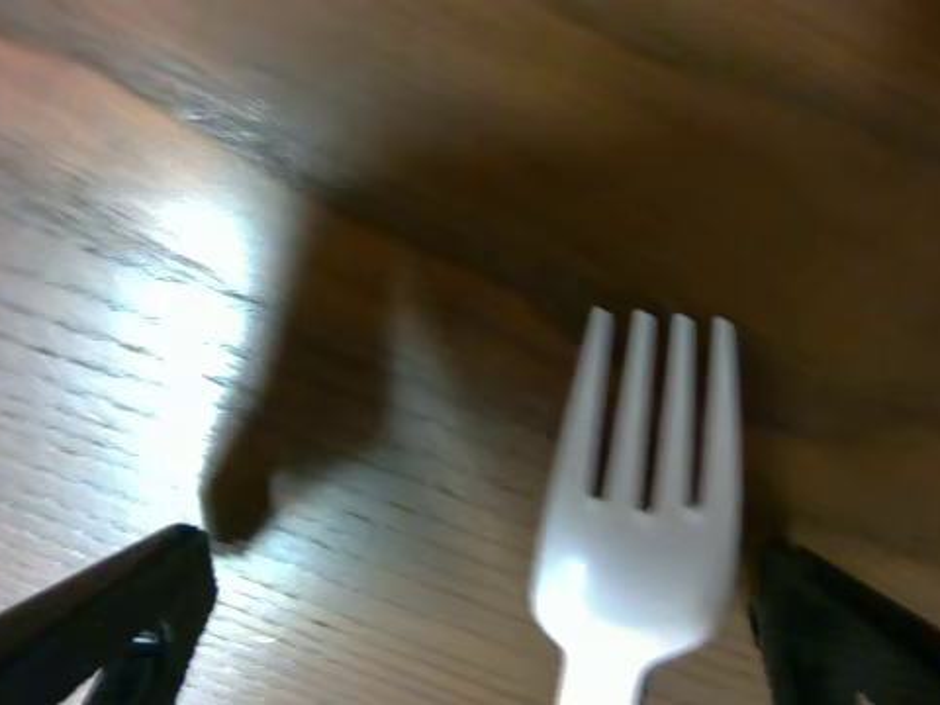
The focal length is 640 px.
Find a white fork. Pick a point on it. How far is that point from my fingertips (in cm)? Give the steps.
Where the fingertips would meet: pixel (476, 583), depth ≈ 9.5 cm
White fork: pixel (633, 568), depth ≈ 8.2 cm
Forward = object depth - fingertip depth = 8.2 - 9.5 = -1.3 cm
Right of the fingertips ≈ 2.0 cm
Down from the fingertips ≈ -0.6 cm
Total distance = √(forward² + right² + down²) = √((-1.3)² + 2.0² + (-0.6)²) = 2.5 cm
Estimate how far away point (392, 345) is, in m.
0.085
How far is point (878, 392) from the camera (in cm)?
8.3
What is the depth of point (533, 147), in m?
0.074
